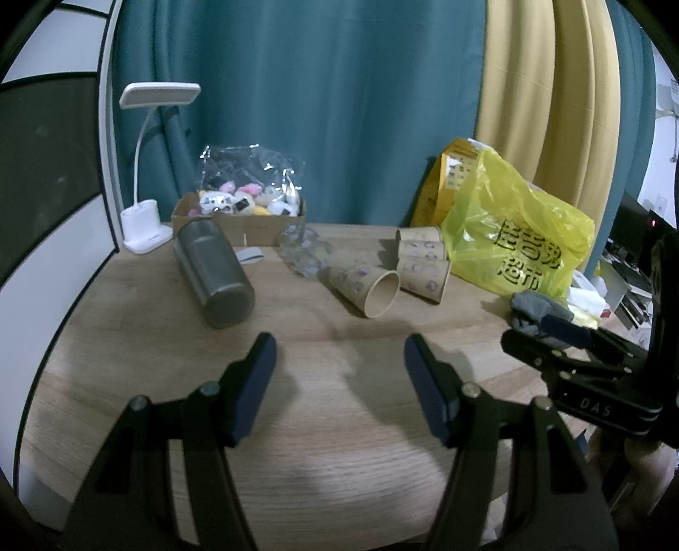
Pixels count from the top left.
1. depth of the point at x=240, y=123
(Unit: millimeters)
approximately 411 mm
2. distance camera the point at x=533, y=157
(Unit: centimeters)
approximately 53.9 cm
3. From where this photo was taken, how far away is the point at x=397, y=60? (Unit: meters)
approximately 0.378 m
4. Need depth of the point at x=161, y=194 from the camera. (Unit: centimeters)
approximately 43.5 cm
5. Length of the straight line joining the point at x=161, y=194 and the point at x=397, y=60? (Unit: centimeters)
approximately 55.6 cm
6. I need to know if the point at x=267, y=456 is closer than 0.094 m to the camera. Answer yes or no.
no
